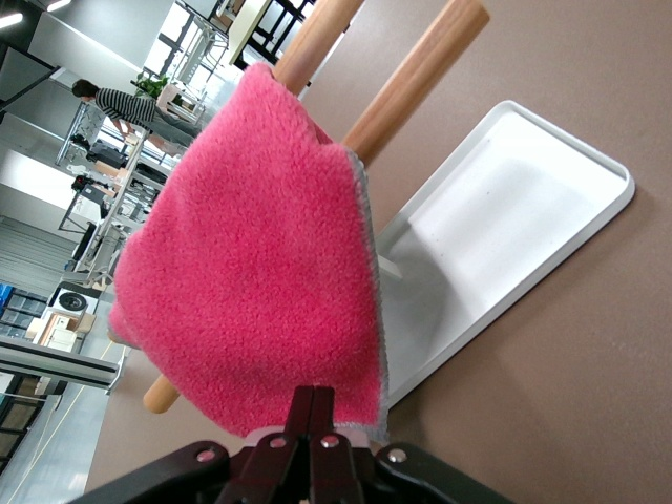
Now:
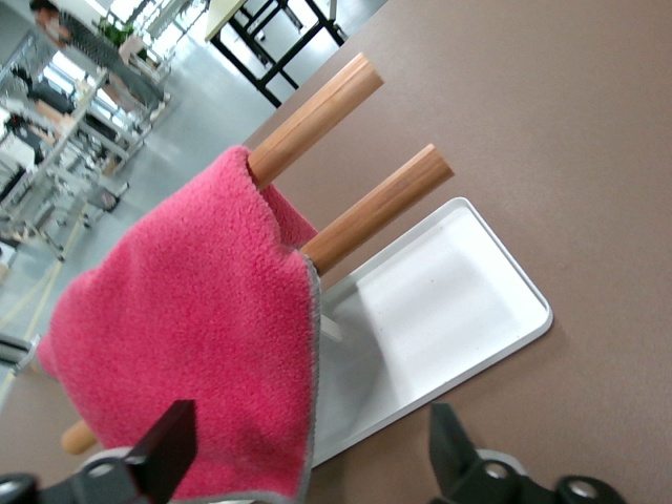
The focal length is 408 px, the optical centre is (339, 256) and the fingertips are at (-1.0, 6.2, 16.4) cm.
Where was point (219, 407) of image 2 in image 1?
[282, 329]
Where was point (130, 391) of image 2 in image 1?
[194, 326]
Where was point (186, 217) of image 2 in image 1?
[220, 137]
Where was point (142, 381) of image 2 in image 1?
[203, 315]
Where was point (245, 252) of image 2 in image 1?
[280, 146]
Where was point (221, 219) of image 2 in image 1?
[252, 124]
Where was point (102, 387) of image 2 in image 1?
[167, 328]
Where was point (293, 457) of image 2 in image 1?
[367, 378]
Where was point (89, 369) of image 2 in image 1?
[153, 312]
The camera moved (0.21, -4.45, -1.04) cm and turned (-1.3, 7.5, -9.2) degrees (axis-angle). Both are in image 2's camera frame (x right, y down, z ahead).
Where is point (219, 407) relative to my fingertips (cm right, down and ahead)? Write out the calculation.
Match in image 1: (282, 329)
Lens distortion: small
Corrected for the turn = (282, 329) rotated by (1.3, -7.5, 9.2) degrees = (216, 307)
Parallax in y = 307 - 407 = -100 px
Pixels from centre = 307 - 256 = 51 px
Depth = (focal length × move down - pixels from centre × move ahead) / parallax = (408 × (-4.45) - 51 × (-1.04)) / (-100) = (-1815.6 - (-53.04)) / (-100) = -1762.56 / (-100) = 17.6 cm
Right of the camera = (x - centre x) × depth / focal length = (219 - 339) × 17.6 / 408 = -5.2 cm
Down from the camera = (y - centre y) × depth / focal length = (407 - 256) × 17.6 / 408 = 6.5 cm
From the fingertips = (right, down, depth) - fingertips = (-5.2, 6.5, 17.6) - (-1.0, 6.2, 16.4) = (-4.2, 0.3, 1.2) cm
Is that point where the fingertips would close? maybe
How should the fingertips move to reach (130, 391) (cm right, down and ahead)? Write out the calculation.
Match in image 1: (194, 326)
Lens distortion: small
Corrected for the turn = (194, 326) rotated by (1.3, -7.5, 9.2) degrees = (122, 291)
Parallax in y = 291 - 391 = -100 px
Pixels from centre = 291 - 256 = 35 px
Depth = (focal length × move down - pixels from centre × move ahead) / parallax = (408 × (-4.45) - 35 × (-1.04)) / (-100) = (-1815.6 - (-36.4)) / (-100) = -1779.2 / (-100) = 17.8 cm
Right of the camera = (x - centre x) × depth / focal length = (130 - 339) × 17.8 / 408 = -9.1 cm
Down from the camera = (y - centre y) × depth / focal length = (391 - 256) × 17.8 / 408 = 5.9 cm
From the fingertips = (right, down, depth) - fingertips = (-9.1, 5.9, 17.8) - (-1.0, 6.2, 16.4) = (-8.1, -0.3, 1.4) cm
Is that point where the fingertips would close? no
